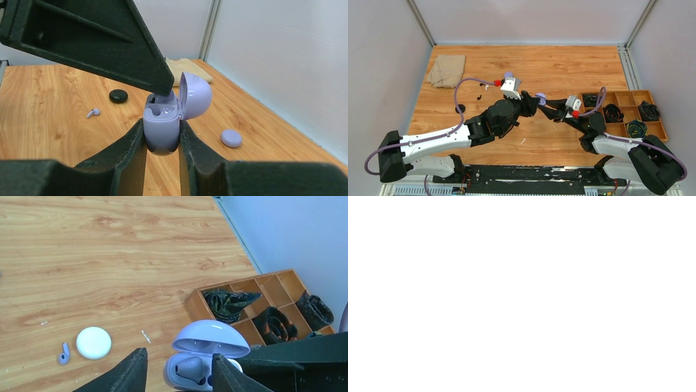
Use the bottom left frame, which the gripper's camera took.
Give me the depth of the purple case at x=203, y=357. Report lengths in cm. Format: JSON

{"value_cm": 15.3}

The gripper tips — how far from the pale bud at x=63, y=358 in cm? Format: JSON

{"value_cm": 26.5}

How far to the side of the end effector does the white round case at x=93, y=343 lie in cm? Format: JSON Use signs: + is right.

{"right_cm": -12.6}

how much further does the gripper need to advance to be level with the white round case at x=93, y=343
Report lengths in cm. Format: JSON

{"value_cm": 13.7}

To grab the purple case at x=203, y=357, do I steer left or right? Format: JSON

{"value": "right"}

